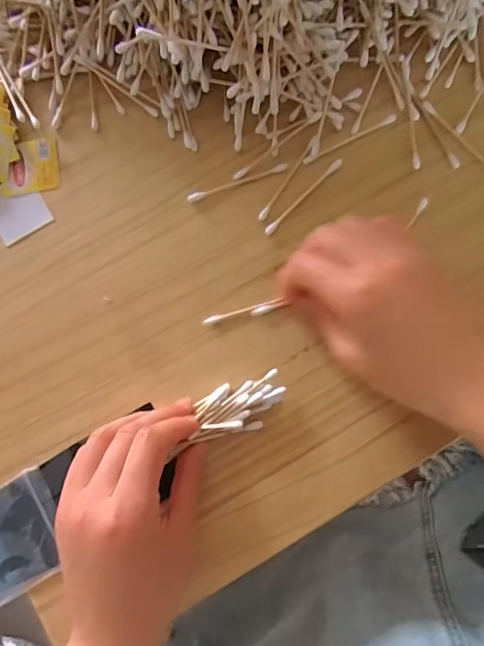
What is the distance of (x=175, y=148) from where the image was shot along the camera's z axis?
0.337 m

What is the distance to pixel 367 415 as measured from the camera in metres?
0.309

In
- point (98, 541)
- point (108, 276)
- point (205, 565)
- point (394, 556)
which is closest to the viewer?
point (98, 541)

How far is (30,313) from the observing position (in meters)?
0.326

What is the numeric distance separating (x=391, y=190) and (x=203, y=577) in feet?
0.926

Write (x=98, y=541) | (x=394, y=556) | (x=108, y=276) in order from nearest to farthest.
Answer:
(x=98, y=541), (x=108, y=276), (x=394, y=556)

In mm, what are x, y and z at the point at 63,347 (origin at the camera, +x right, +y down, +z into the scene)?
(-123, 17, 323)

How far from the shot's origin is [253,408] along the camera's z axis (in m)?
0.301

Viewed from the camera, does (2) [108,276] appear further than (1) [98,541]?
Yes

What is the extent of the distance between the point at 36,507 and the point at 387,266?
0.268 metres

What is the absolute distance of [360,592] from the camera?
0.362 m

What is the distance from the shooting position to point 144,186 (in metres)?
0.334

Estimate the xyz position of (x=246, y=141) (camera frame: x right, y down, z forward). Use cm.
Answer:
(0.3, -12.7, 33.2)

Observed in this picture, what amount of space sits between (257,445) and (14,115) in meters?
0.286

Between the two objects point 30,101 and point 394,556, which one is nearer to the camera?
point 30,101

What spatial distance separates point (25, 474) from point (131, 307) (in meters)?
0.131

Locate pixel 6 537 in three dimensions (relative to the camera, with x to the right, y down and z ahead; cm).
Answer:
(-15.6, 14.2, 31.0)

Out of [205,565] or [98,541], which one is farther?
[205,565]

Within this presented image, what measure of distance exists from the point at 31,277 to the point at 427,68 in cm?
31.3

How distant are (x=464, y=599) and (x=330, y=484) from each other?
0.152 meters

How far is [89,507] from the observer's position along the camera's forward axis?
9.39 inches

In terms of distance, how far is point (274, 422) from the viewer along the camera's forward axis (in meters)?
0.311

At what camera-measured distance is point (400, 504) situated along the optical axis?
1.433 feet
